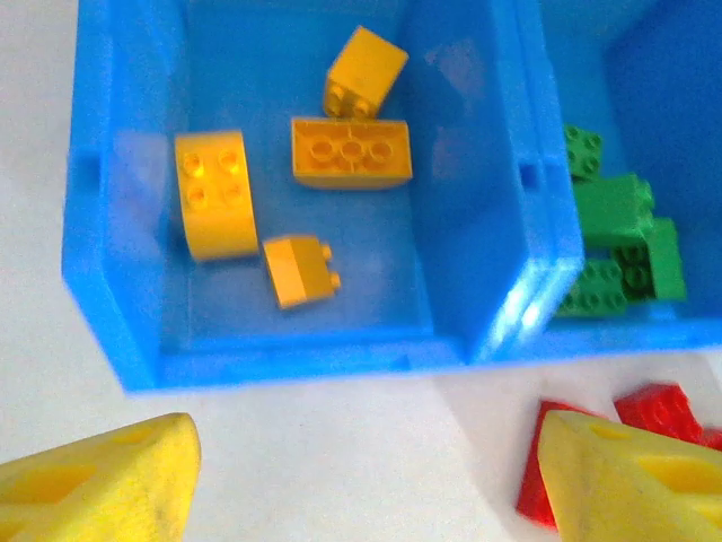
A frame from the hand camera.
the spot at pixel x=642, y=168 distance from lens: 28.3 cm
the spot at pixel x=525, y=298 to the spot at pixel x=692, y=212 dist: 16.2 cm
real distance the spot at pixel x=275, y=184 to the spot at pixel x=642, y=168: 23.2 cm
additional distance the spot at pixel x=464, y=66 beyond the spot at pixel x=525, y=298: 2.7 cm
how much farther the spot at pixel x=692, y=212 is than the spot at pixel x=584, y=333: 4.2 cm
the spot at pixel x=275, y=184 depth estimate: 25.0 cm
